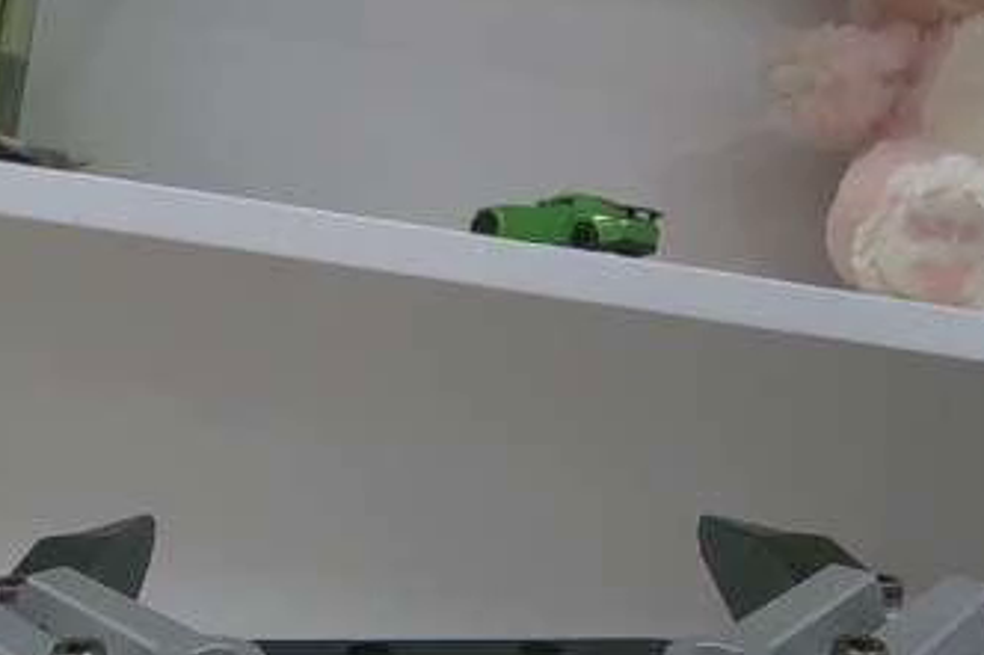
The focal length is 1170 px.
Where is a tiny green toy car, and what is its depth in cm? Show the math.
Location: (591, 223)
Edges: (489, 207), (659, 232)
Size in the image = √((659 − 489)² + (232 − 207)²) = 172 px
Physical size ≈ 7.2 cm
Distance from the camera = focal length × physical size ÷ size in the image = 1170 × 7.2 ÷ 172 = 49.0 cm
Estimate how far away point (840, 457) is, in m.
0.676
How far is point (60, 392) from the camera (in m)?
0.645
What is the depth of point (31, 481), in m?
0.645
